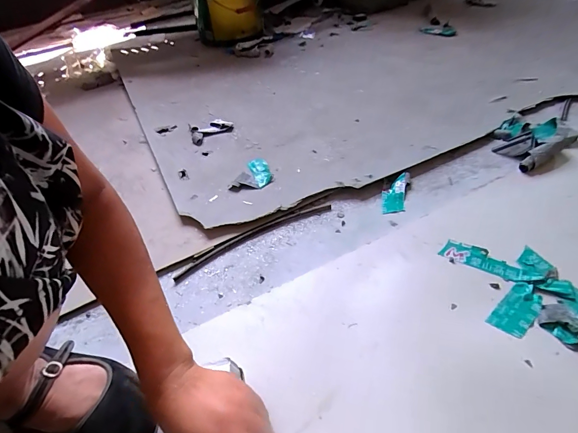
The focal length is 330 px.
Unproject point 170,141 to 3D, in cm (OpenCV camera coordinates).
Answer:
(-30.4, -19.1, 84.2)

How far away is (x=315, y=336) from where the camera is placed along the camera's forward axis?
0.47 m

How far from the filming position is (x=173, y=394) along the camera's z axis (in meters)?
0.30

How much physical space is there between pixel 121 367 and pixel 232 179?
0.41m

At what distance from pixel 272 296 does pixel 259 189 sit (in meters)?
0.24

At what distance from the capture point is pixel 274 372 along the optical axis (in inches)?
17.06

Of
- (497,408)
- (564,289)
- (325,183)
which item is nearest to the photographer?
(497,408)

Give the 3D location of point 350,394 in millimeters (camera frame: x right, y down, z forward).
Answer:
(74, 217, 410)

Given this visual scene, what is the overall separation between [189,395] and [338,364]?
0.684 ft

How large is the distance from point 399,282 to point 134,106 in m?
0.92

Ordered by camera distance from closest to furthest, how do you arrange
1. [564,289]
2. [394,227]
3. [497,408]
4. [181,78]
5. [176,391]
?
[176,391]
[497,408]
[564,289]
[394,227]
[181,78]

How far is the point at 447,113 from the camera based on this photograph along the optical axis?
0.85m

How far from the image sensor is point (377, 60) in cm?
111.0

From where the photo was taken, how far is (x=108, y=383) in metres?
0.40

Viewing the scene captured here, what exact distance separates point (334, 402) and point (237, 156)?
54.7cm

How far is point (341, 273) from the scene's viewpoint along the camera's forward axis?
532 millimetres

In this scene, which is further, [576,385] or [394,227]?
[394,227]

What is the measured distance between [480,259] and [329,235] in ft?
0.77

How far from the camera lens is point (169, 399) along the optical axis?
0.30m

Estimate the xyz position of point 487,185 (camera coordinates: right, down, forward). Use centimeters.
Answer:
(37.7, -6.0, 65.6)

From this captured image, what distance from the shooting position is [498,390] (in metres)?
0.40

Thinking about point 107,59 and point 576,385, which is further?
point 107,59

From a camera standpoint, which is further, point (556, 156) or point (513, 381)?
point (556, 156)
